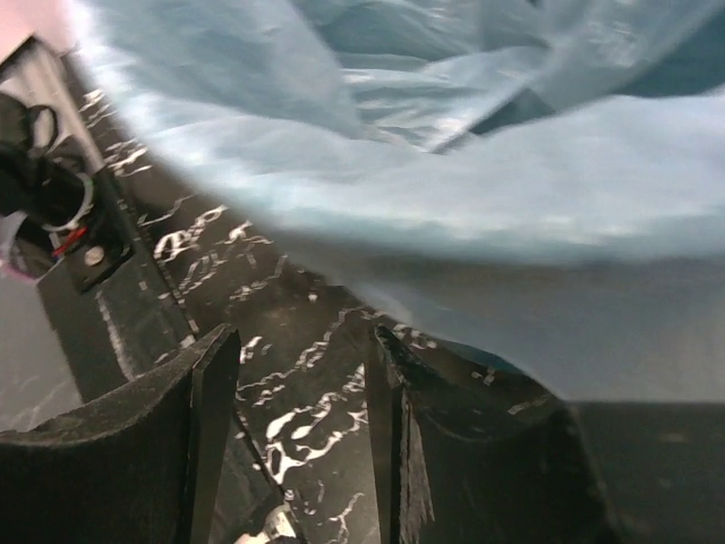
> In terms of distance from the camera, by what margin does the spot at x=92, y=292 exceed the spot at x=350, y=484? Report lengths in mm. Return JSON.
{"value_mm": 126}
> how far away is the spot at x=125, y=232 from the camera in this shot
Report lengths in mm. Return JSON.
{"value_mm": 461}
> I want the one farther from the camera, the spot at x=356, y=518 or the spot at x=216, y=214. Return JSON.
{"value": "spot at x=216, y=214"}
> Estimate the camera's range to the spot at x=36, y=329. Report lengths in mm. Return JSON.
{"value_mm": 456}
